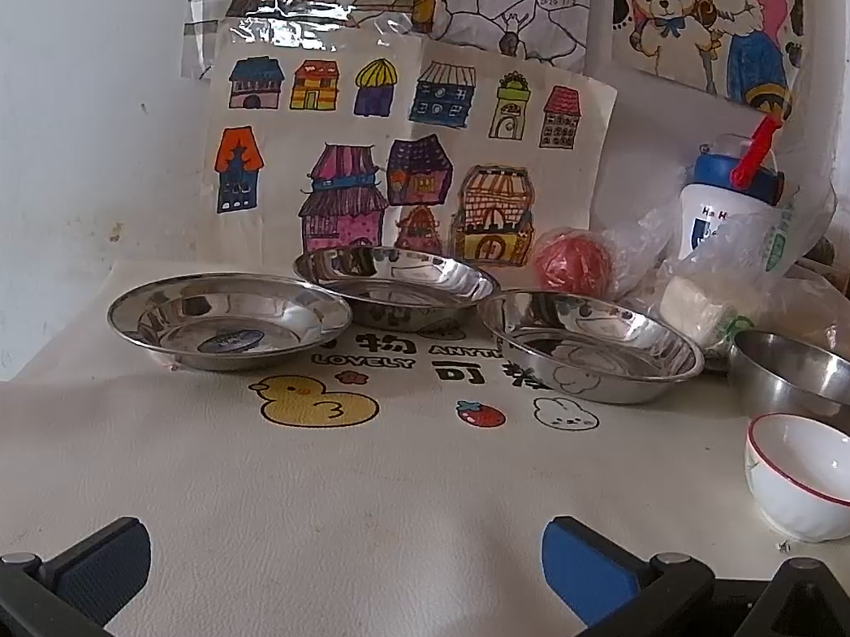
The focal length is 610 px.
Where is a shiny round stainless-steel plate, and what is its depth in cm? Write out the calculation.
Location: (395, 277)
Edges: (300, 275), (479, 301)
Size in the image = √((479 − 300)² + (301 − 275)²) = 181 px
Actual size ≈ 14.6 cm
Distance from the camera = focal length × actual size / size in the image = 610 × 14.6 / 181 = 49.2 cm
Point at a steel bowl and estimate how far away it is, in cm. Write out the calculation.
Location: (219, 320)
Edges: (110, 322), (350, 322)
Size in the image = 350 − 110 = 240 px
Actual size ≈ 15.8 cm
Distance from the camera = focal length × actual size / size in the image = 610 × 15.8 / 240 = 40.2 cm
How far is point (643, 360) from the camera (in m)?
0.400
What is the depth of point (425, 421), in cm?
33.1
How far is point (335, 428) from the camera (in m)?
0.319
